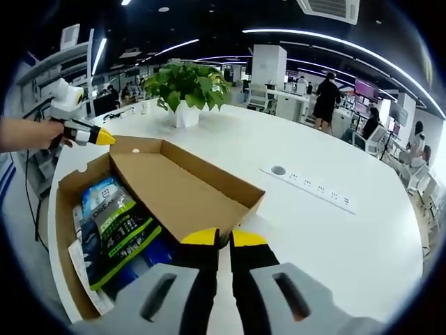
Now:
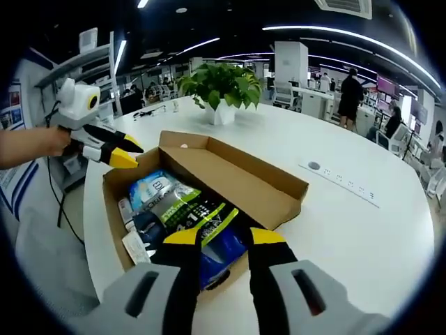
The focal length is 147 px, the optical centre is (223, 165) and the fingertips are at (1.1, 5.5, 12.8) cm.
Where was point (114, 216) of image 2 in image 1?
[65, 224]
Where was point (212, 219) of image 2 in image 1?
[137, 235]
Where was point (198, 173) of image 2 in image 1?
[136, 182]
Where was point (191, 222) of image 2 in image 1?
[119, 236]
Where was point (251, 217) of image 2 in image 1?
[172, 234]
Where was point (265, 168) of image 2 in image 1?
[216, 174]
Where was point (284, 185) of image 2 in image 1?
[236, 193]
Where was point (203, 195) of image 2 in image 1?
[136, 207]
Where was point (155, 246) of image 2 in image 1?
[91, 257]
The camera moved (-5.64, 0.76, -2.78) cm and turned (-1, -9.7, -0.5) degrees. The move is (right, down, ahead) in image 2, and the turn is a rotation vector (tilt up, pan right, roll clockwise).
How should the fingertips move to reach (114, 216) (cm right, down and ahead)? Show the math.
Match in image 1: (65, 224)
Lens distortion: too large to triangulate
Estimated depth ≈ 18.8 cm
Right of the camera ≈ -18.5 cm
Down from the camera ≈ 8.6 cm
Offset = (right, down, depth) - fingertips = (-18.5, 8.6, 18.8) - (1.1, 5.5, 12.8) = (-19.6, 3.1, 6.0) cm
Between the fingers? no
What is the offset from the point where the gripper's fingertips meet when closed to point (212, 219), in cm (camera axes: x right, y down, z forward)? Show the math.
Match in image 1: (137, 235)
Lens distortion: too large to triangulate
Estimated depth ≈ 16.5 cm
Right of the camera ≈ -1.3 cm
Down from the camera ≈ 6.4 cm
Offset = (right, down, depth) - fingertips = (-1.3, 6.4, 16.5) - (1.1, 5.5, 12.8) = (-2.4, 0.9, 3.7) cm
Between the fingers? no
